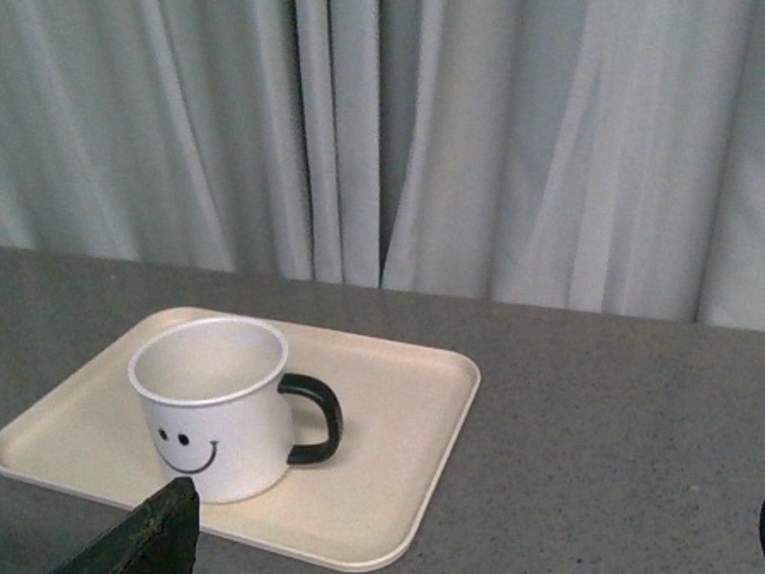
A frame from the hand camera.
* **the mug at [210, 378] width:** 3.8 inches
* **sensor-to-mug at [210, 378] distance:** 17.9 inches
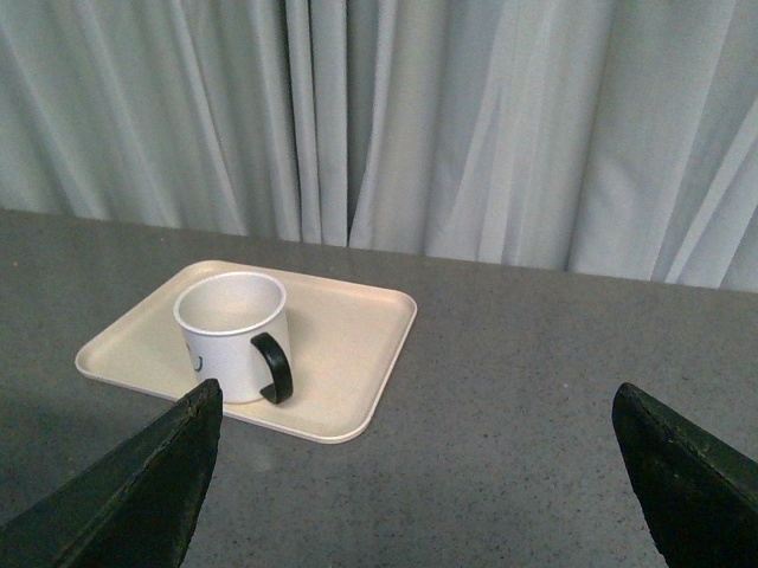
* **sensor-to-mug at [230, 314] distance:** 18.0 inches
